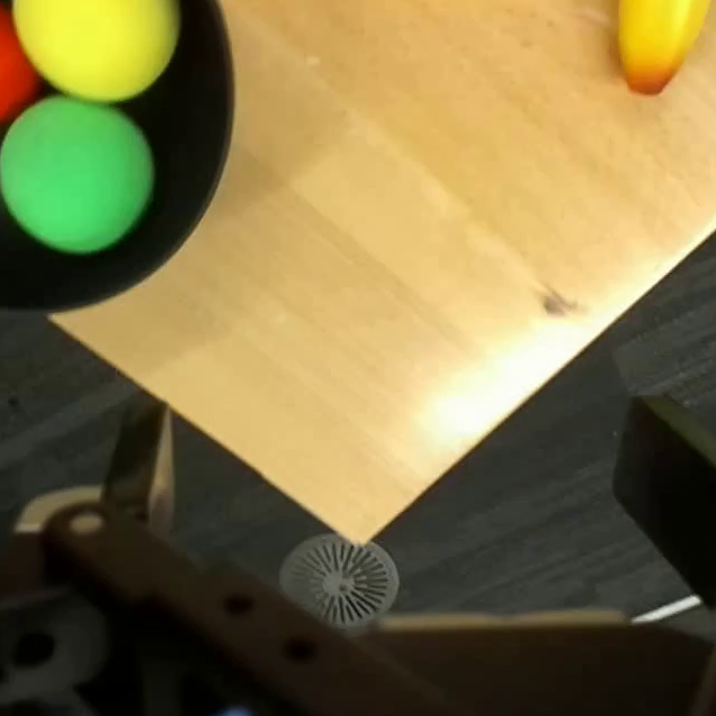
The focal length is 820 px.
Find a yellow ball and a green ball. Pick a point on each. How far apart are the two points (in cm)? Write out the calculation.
Yellow ball: at (98, 44), depth ≈ 28.8 cm
Green ball: at (74, 174), depth ≈ 30.9 cm
Difference across the image ≈ 4.2 cm
Depth difference = 30.9 − 28.8 = 2.1 cm
Straight-line distance = √(difference across the image² + depth difference²) = √(4.2² + 2.1²) = 4.7 cm
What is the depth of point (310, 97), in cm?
34.7
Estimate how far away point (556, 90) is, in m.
0.337
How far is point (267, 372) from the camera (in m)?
0.399
